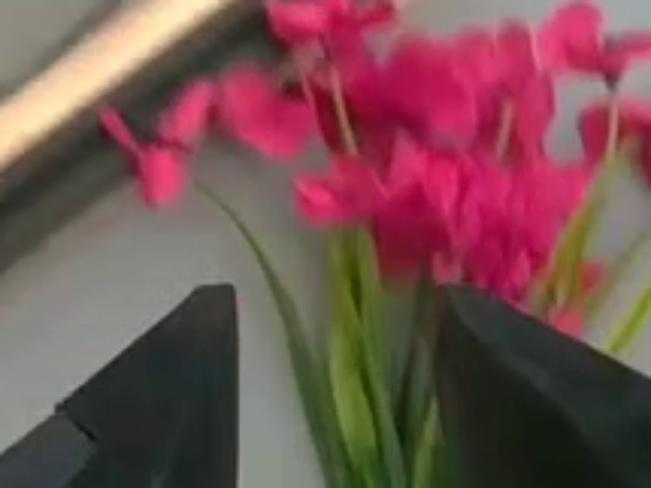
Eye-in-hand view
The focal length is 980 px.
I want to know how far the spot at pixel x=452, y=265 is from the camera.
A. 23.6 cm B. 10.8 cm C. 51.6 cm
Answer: A. 23.6 cm
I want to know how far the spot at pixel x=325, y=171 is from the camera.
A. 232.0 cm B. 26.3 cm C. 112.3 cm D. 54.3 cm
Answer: B. 26.3 cm
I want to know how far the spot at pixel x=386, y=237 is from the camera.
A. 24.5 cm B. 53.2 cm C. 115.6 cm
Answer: A. 24.5 cm
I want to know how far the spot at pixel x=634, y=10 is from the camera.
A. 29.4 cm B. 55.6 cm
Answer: A. 29.4 cm
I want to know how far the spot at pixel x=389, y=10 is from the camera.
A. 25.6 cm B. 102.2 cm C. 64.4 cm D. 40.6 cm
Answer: A. 25.6 cm
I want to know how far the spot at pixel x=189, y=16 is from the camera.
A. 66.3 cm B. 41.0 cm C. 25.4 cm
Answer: C. 25.4 cm
